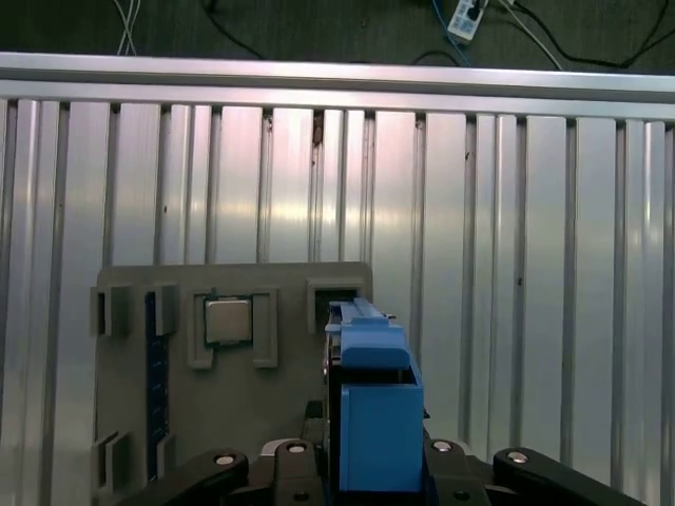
The distance of the grey holder at pixel [233, 412] from the table at pixel [527, 211] is about 27.4 centimeters.
The estimated depth of the table at pixel [527, 211] from the camera is 32.7 centimeters.
Point [591, 346] appears at a camera distance of 32.4 centimeters.
Depth comparison of point [283, 430] and point [323, 458]: the farther is point [283, 430].
The camera depth at point [102, 167] is 32.5 centimeters.
The range from the camera to the grey holder at pixel [233, 412] is 31.1 centimeters.
The distance between the lens and point [195, 286] is 31.0 centimeters.
